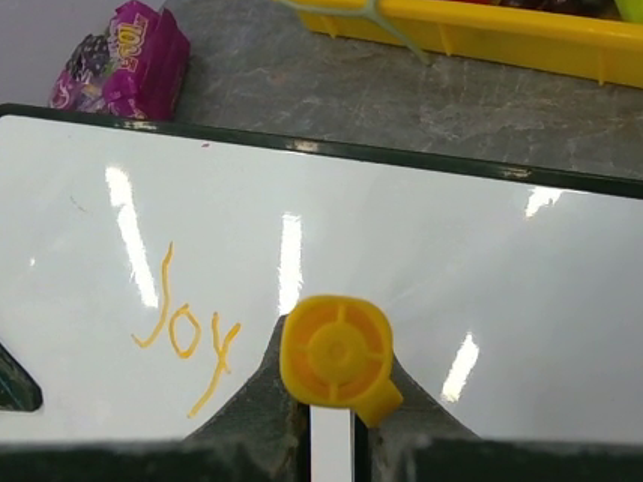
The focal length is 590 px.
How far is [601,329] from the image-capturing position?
18.1 cm

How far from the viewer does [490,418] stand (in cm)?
20.0

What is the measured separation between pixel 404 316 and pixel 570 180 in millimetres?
73

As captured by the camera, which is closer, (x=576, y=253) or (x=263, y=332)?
(x=576, y=253)

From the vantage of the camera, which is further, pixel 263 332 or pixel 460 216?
pixel 263 332

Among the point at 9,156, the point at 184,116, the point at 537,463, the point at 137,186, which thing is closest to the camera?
the point at 537,463

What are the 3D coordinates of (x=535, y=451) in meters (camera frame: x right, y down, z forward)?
(0.012, 0.012, 0.033)

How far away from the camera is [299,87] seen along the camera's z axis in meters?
0.549

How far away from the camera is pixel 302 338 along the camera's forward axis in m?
0.082

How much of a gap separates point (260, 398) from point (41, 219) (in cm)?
22.8

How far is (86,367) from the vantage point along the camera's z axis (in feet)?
0.949

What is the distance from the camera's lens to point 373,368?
0.268ft

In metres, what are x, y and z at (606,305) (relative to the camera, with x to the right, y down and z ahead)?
(0.089, 0.020, 0.179)

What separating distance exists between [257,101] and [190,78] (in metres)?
0.111

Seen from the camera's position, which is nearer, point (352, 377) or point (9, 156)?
point (352, 377)

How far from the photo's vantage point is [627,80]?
1.273ft

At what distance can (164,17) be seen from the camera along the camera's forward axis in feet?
1.992

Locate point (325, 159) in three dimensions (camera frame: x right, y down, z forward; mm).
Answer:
(2, -30, 220)

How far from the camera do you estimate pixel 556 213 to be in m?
0.184

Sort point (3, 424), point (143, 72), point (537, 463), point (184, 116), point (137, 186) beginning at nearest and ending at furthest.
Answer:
point (537, 463)
point (137, 186)
point (3, 424)
point (143, 72)
point (184, 116)

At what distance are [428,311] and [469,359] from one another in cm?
2.2

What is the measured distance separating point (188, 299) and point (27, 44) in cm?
59.5

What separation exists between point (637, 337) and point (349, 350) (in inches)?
5.30
